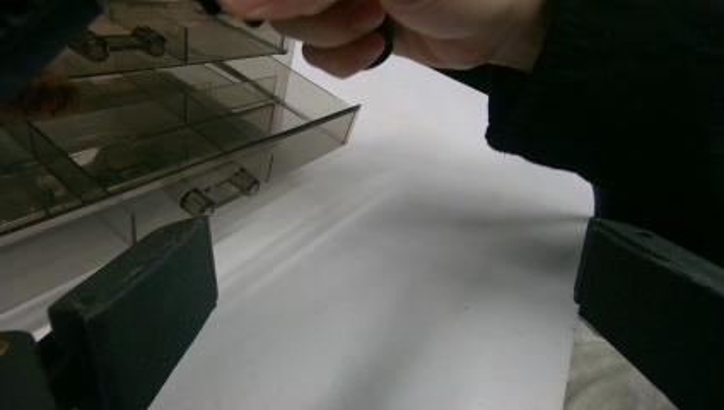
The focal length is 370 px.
### If I'm looking through this camera, how far away is the spot at (572, 282)? A rough figure will do. Say it as you would aloud.
twenty-six centimetres

### Estimate the distance from the camera to the spot at (263, 262). A rough figure will do. Say it as you would aloud.
twenty centimetres

### Depth reading at the spot at (183, 277)? A rough figure will do. Say it as you would aloud.
seven centimetres

